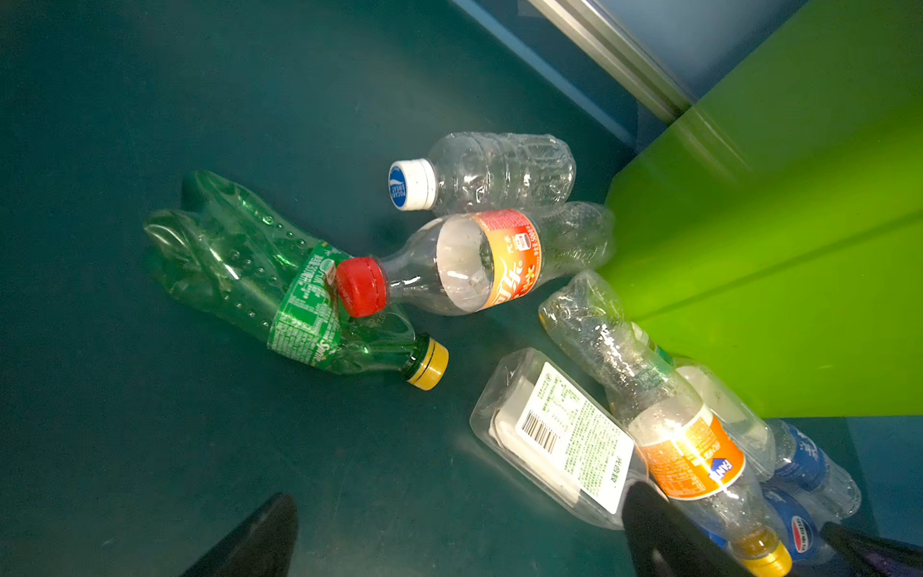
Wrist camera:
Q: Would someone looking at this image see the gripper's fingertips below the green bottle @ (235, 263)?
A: yes
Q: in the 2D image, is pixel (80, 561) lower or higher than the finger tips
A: lower
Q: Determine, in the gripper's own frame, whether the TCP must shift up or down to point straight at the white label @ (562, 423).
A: down
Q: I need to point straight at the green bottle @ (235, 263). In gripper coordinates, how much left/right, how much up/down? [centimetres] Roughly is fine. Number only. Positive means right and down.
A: (-10, -4)
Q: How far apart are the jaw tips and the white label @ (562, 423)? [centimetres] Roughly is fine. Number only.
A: 14
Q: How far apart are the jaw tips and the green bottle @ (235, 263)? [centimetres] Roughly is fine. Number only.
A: 13
